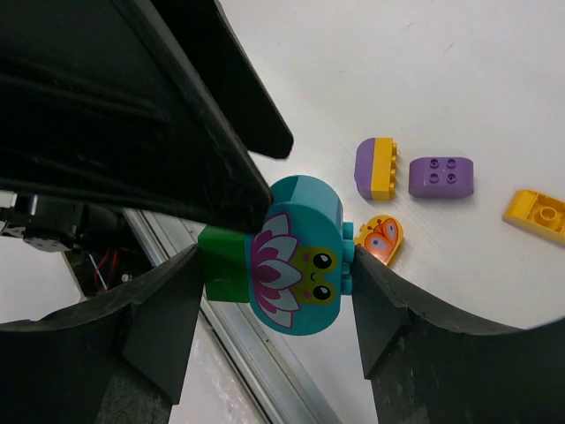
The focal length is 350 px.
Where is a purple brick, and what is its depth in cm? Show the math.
Position in the image: (436, 177)
Opposite edges: (409, 177), (472, 177)
Apparent size = 472 - 409 = 63 px
Actual size ≈ 6.0 cm
Distance from the camera = focal length · actual size / apparent size = 350 · 6.0 / 63 = 33.3 cm
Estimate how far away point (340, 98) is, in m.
0.450
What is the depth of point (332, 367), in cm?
35.3
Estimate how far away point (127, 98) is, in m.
0.078
